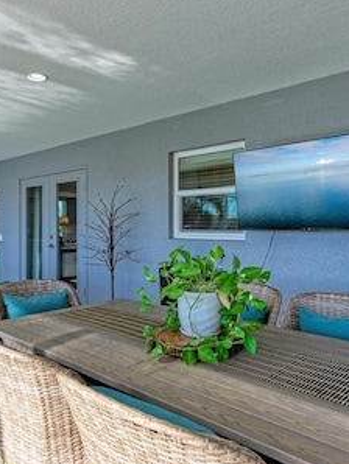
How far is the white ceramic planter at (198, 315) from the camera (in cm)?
158.3
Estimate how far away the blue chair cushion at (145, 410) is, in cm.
116.6
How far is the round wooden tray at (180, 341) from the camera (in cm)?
160.8
